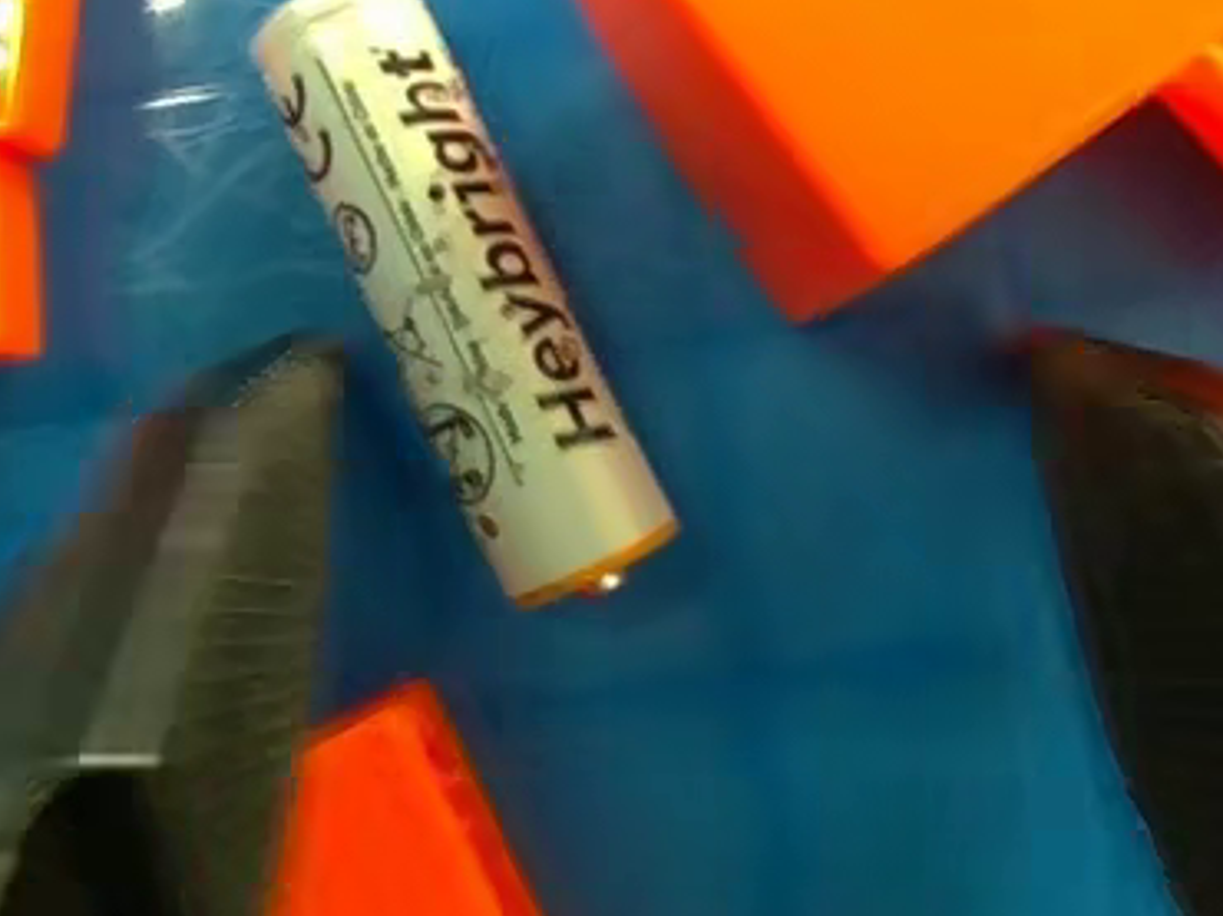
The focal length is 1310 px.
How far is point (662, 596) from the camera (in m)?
0.10
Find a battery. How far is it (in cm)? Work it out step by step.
Location: (556, 491)
Opposite edges: (381, 325), (542, 248)
Apparent span = √((542 - 381)² + (325 - 248)²) = 178 px
True span ≈ 1.3 cm
Depth = focal length · true span / apparent span = 1310 · 1.3 / 178 = 9.6 cm
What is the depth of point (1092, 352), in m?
0.09
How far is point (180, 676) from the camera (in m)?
0.06
